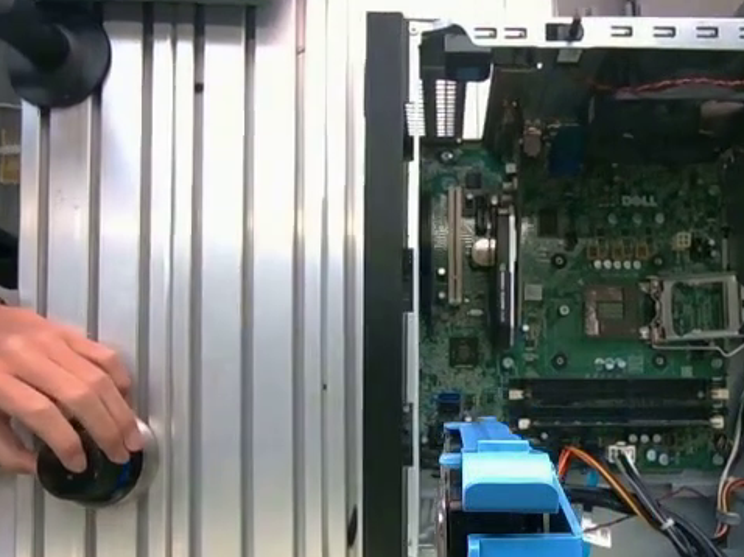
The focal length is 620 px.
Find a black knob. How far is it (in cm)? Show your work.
Position in the image: (95, 470)
Opposite edges: (73, 501), (96, 445)
Apparent span = sqrt((96 - 73)^2 + (501 - 445)^2) = 61 px
Real span ≈ 4.3 cm
Distance from the camera = focal length * real span / apparent span = 620 * 4.3 / 61 = 43.7 cm
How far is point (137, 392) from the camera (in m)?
0.471
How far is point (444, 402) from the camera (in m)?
0.448
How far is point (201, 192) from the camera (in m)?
0.483
